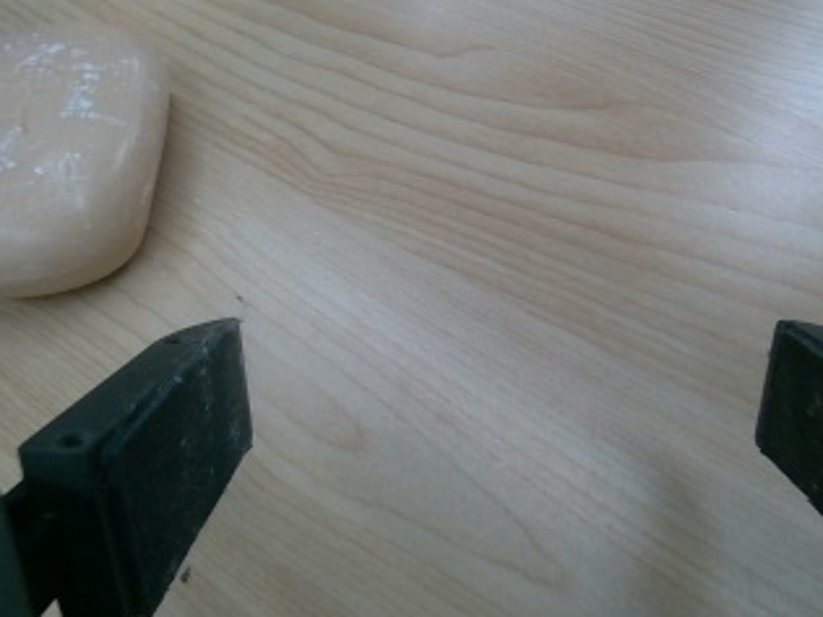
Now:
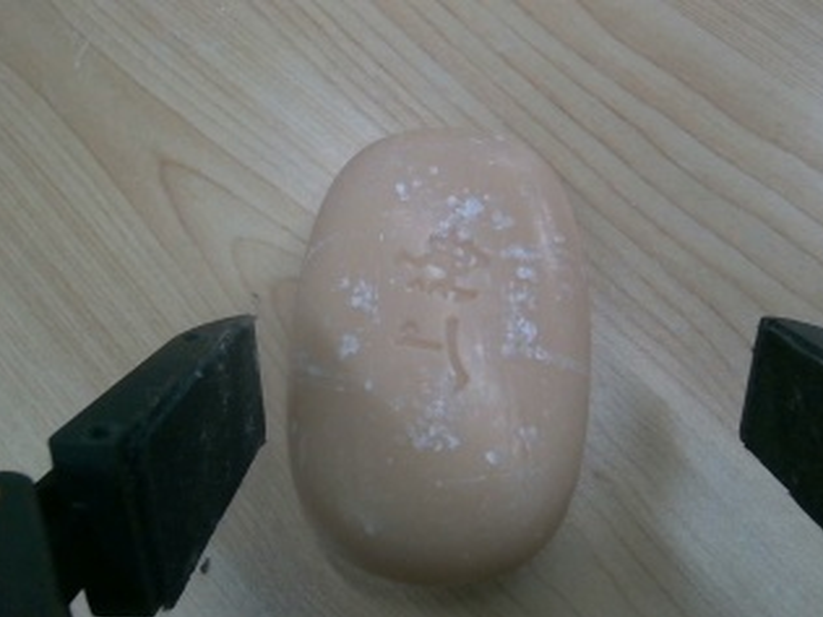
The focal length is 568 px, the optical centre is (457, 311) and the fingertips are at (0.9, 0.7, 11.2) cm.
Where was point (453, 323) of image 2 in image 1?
[28, 105]
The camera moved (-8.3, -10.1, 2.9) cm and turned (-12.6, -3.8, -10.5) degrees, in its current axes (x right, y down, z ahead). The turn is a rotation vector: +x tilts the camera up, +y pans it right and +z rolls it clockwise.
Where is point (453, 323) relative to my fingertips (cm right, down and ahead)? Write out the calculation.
In image 1: (28, 105)
Lens distortion: small
Without the rotation = (28, 105) rotated by (12.6, 3.8, 10.5) degrees = (94, -118)
Parallax in y = -118 - 323 = -441 px
Pixels from centre = -118 - 311 = -429 px
Depth = (focal length × move down - pixels from centre × move ahead) / parallax = (568 × (-10.1) - (-429) × 2.9) / (-441) = (-5736.8 - (-1244.1)) / (-441) = -4492.7 / (-441) = 10.2 cm
Right of the camera = (x - centre x) × depth / focal length = (453 - 457) × 10.2 / 568 = -0.1 cm
Down from the camera = (y - centre y) × depth / focal length = (323 - 311) × 10.2 / 568 = 0.2 cm
Offset = (right, down, depth) - fingertips = (-0.1, 0.2, 10.2) - (0.9, 0.7, 11.2) = (-1.0, -0.5, -1.0) cm
Would the fingertips close on that exact spot? yes
